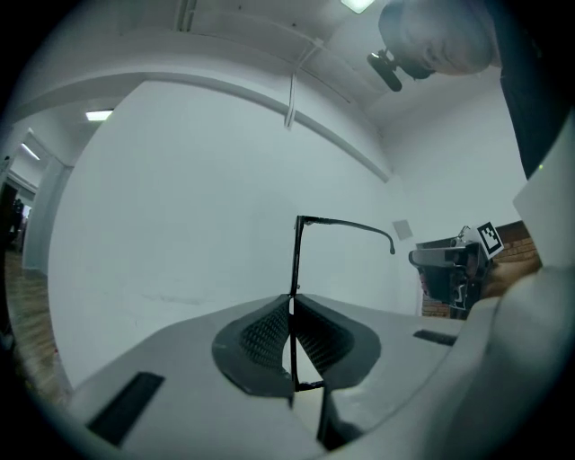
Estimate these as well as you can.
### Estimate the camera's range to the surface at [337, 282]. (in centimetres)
Roughly 68.2 centimetres from the viewpoint.

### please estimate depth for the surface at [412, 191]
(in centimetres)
About 113.9 centimetres.

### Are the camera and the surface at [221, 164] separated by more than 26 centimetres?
Yes

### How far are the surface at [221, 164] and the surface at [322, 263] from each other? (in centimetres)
Approximately 65.4 centimetres.

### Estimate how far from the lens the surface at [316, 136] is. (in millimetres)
That's 851 millimetres.

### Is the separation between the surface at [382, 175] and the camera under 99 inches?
Yes

